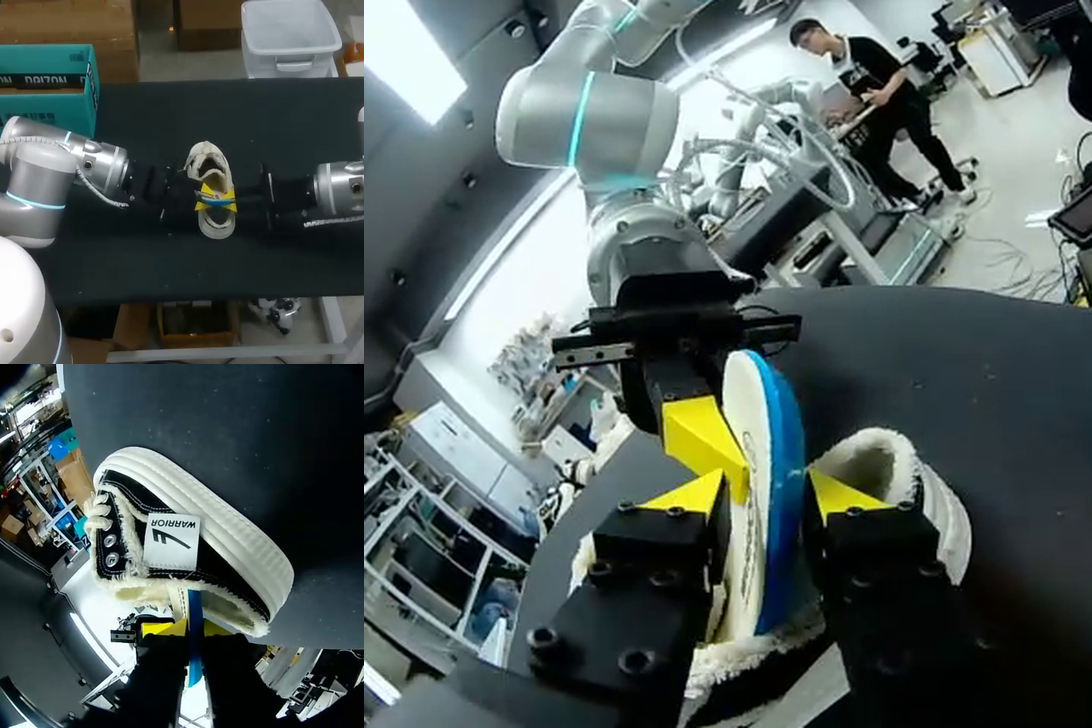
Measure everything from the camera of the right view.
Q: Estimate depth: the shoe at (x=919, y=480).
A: It's 0.12 m away.
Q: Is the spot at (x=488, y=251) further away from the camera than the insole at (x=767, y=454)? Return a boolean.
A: true
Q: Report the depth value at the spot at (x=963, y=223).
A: It's 1.67 m away.
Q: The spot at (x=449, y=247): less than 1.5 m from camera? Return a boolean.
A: false
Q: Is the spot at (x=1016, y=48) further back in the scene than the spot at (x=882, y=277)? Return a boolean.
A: true
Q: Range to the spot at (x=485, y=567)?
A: Maybe 2.52 m.
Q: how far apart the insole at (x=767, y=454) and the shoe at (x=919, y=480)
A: About 0.07 m, straight-line.
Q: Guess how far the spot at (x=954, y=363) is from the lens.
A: It's about 0.19 m away.
